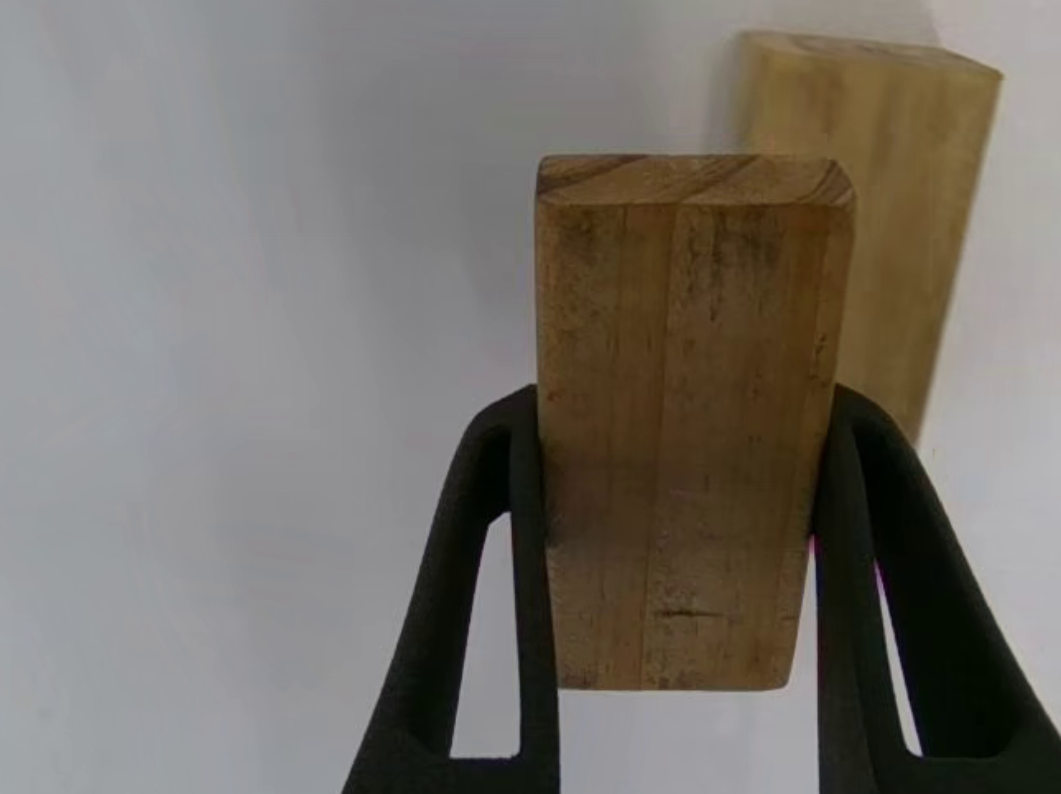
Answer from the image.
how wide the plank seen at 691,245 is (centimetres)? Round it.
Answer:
3 cm.
